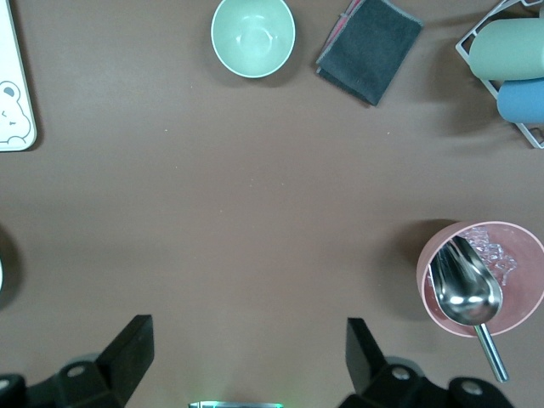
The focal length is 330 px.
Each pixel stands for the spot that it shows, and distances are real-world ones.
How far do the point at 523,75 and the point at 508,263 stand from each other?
0.304 meters

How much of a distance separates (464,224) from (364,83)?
27.2 cm

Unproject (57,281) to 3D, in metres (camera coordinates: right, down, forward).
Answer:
(-0.407, 0.144, 0.611)

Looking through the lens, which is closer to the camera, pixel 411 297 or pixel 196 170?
pixel 196 170

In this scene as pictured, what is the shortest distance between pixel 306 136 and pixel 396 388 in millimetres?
480

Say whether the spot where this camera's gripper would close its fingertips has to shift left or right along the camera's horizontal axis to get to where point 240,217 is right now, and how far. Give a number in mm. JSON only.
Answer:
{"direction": "left", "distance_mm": 47}

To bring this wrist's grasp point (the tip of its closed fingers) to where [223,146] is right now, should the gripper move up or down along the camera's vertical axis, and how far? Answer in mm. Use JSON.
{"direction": "up", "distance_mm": 158}

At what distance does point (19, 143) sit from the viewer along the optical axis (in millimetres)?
545

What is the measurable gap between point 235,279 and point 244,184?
0.178m

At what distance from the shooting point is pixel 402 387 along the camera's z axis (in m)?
0.098

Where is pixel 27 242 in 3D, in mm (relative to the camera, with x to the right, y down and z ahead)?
(-450, 68, 595)

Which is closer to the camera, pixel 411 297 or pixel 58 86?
pixel 58 86

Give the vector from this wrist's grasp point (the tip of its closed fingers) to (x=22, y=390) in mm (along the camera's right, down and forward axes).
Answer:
(-69, -1, -61)

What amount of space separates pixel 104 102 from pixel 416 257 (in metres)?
0.600

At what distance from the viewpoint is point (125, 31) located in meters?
0.512

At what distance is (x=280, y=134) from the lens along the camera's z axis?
54.6 centimetres

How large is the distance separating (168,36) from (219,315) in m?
0.490

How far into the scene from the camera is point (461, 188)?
1.843 feet

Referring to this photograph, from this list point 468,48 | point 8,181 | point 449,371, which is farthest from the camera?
point 449,371

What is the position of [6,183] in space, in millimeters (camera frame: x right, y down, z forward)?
(-469, -39, 570)

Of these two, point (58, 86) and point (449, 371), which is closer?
point (58, 86)

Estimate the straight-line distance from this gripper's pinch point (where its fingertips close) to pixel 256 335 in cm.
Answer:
50.4

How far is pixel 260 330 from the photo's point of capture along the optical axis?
627mm

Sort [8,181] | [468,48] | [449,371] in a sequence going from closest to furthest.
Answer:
[468,48] < [8,181] < [449,371]

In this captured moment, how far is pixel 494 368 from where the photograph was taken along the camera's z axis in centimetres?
51.0

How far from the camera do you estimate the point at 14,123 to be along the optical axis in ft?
1.768

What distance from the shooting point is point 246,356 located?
0.640 meters
